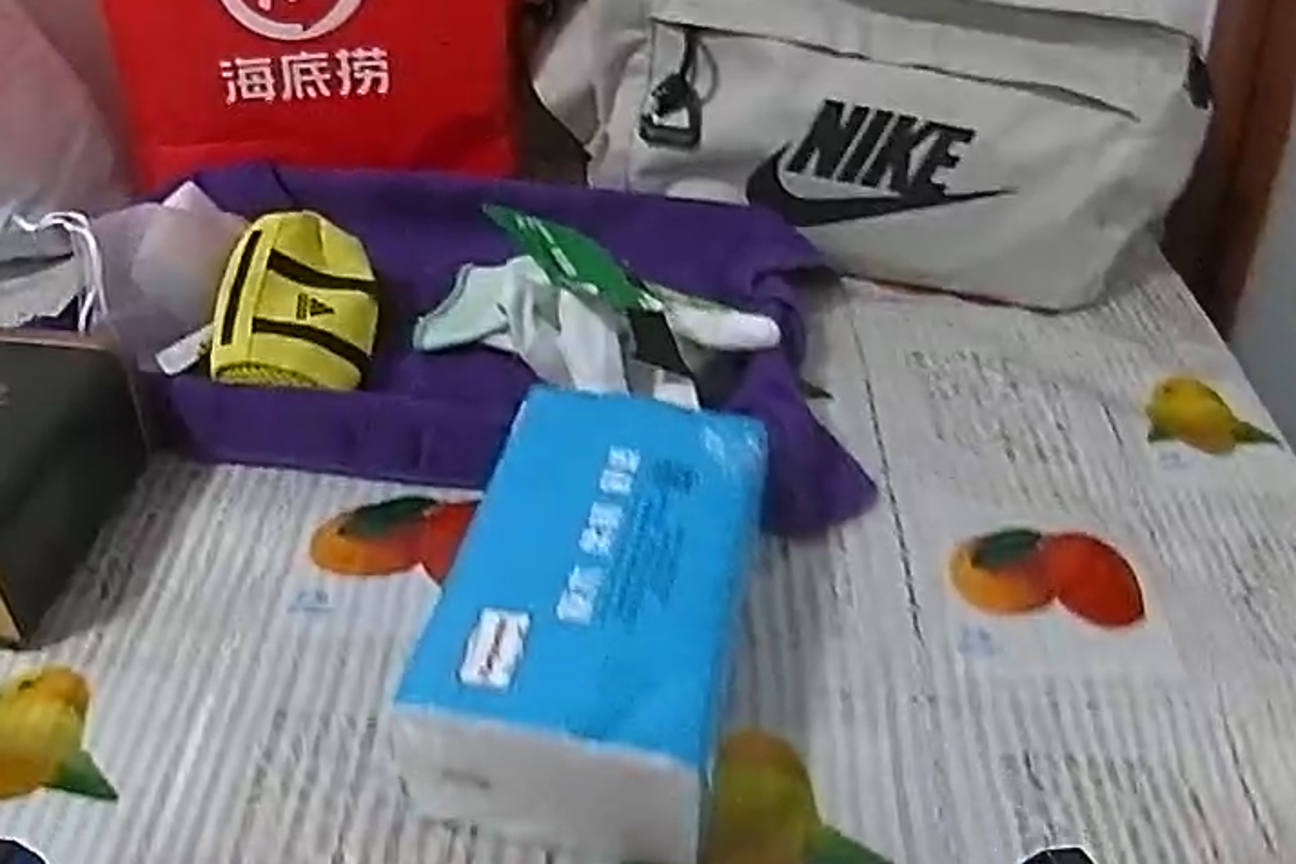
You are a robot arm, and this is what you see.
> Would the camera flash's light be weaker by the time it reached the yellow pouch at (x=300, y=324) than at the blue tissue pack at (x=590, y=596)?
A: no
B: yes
B: yes
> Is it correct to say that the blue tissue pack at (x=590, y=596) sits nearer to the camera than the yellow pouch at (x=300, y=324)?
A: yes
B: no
A: yes
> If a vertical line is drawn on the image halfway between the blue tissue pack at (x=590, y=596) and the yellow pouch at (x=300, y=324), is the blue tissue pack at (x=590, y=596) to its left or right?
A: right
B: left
A: right
